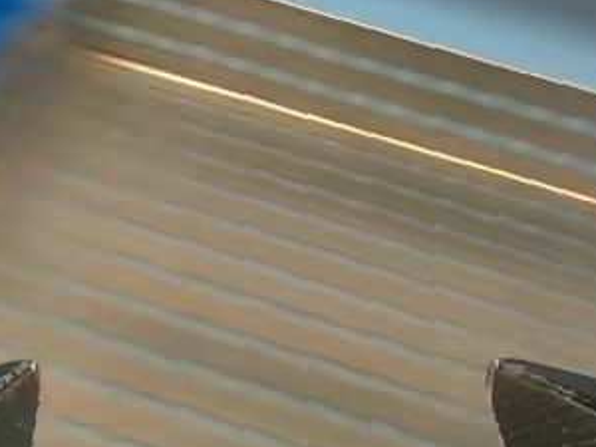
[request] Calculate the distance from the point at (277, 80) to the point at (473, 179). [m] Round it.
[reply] ~0.10 m.
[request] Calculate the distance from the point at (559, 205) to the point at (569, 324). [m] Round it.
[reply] ~0.07 m.
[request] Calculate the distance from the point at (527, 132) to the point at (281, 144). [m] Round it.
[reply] ~0.11 m.
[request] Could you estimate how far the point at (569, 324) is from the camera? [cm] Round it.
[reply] ~31 cm.
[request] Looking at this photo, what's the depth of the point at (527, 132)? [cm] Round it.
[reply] ~36 cm.
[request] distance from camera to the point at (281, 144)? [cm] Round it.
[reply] ~34 cm.
